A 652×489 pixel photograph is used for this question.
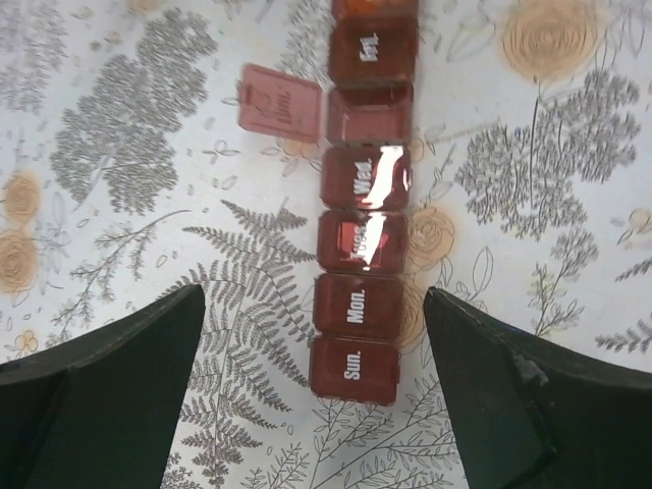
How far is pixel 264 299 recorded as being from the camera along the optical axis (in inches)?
8.31

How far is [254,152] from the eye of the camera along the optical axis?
0.701 feet

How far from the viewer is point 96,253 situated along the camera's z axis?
0.237 m

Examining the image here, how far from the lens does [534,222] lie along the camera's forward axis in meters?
0.180

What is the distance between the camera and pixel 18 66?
0.831 feet

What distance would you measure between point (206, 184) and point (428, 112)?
0.400ft

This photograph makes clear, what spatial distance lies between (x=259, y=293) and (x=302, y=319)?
2.7 cm

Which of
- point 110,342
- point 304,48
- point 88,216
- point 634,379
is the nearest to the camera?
point 634,379

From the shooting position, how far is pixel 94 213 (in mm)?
238

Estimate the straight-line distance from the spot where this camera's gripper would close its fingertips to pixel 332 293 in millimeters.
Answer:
30

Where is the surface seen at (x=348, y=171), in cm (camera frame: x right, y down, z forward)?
(1.4, -3.4, 17.7)

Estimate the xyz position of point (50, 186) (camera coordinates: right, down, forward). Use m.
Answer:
(-0.167, -0.038, 0.246)

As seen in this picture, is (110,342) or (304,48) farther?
(304,48)

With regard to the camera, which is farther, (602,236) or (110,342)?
(602,236)

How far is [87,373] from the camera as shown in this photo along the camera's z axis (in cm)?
7.5

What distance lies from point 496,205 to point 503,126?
0.037 meters

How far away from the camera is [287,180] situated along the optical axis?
20.9 cm

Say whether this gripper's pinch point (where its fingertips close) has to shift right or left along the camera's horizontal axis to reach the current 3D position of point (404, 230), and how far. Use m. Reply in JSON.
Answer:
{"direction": "right", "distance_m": 0.039}

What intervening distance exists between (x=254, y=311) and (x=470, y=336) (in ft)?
0.430

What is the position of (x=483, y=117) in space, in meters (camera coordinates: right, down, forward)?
(0.078, -0.061, 0.186)

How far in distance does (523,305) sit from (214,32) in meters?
0.214

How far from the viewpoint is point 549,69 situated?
0.180 metres

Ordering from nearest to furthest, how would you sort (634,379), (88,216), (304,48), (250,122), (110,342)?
(634,379) → (110,342) → (250,122) → (304,48) → (88,216)

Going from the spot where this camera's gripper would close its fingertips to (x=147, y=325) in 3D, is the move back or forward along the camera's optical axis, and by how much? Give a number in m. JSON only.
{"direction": "back", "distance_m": 0.047}

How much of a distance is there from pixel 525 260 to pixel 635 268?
1.73 inches

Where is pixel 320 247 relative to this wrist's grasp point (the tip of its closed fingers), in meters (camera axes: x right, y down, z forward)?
(0.002, -0.018, 0.031)
